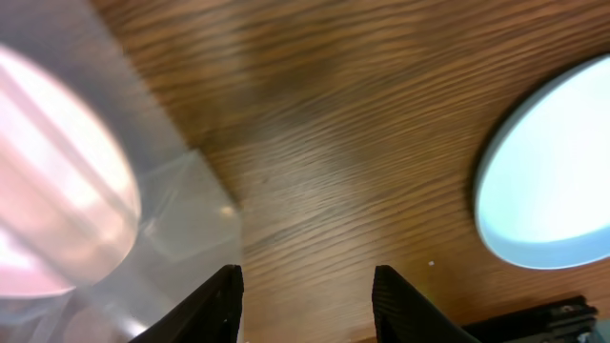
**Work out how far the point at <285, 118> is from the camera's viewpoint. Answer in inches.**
about 8.1 in

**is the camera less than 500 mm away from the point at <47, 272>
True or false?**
true

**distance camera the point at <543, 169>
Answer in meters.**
about 0.241 m

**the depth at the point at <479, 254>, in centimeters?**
about 28.4 cm

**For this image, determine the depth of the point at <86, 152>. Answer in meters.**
about 0.199 m

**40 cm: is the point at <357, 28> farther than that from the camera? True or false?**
false

